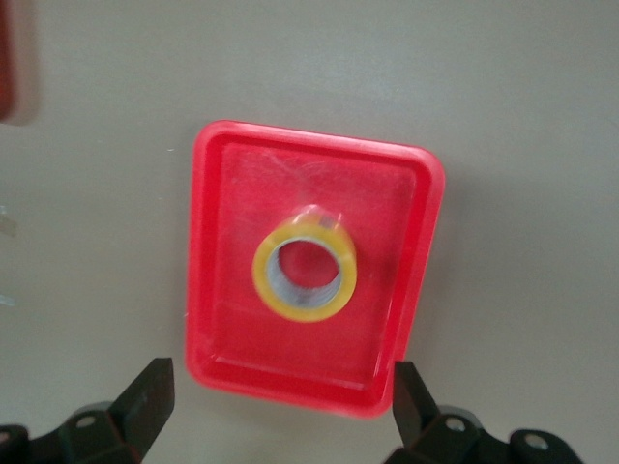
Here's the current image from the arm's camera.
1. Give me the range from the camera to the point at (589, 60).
0.356 m
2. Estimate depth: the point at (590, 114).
0.368 m
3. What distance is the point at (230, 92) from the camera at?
0.405 m
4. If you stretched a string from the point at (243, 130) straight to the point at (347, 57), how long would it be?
0.130 m
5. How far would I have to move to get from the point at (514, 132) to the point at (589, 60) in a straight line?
0.090 m
